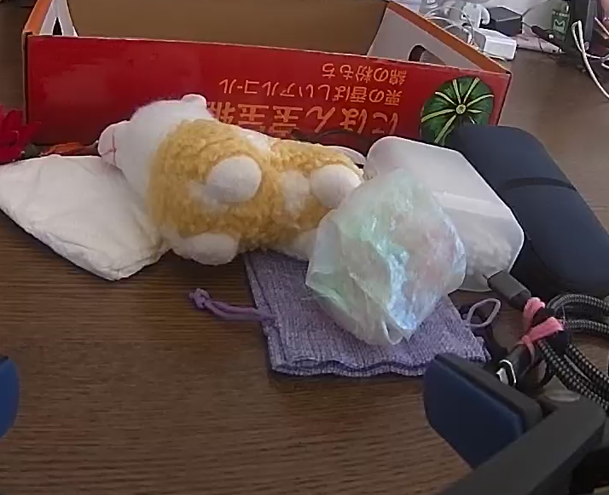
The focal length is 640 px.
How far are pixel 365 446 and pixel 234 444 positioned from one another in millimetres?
46

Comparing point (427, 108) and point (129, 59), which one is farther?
point (427, 108)

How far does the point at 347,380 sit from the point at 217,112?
0.667 feet

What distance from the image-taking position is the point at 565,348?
0.842 ft

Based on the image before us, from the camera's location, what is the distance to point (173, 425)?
0.693 ft

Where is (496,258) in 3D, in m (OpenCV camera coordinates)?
(0.092, 0.006, 0.296)

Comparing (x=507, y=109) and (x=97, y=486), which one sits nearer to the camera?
(x=97, y=486)

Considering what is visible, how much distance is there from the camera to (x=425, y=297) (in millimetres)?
240

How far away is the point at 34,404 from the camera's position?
203 millimetres

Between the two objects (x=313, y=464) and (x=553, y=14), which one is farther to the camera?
(x=553, y=14)

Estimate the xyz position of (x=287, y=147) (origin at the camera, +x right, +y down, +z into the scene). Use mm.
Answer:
(-7, -45, 288)

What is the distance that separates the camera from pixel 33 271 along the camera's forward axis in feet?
0.865

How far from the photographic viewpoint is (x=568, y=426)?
0.089 metres

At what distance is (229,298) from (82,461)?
10.6cm

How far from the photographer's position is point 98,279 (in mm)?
269

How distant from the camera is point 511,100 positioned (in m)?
0.630
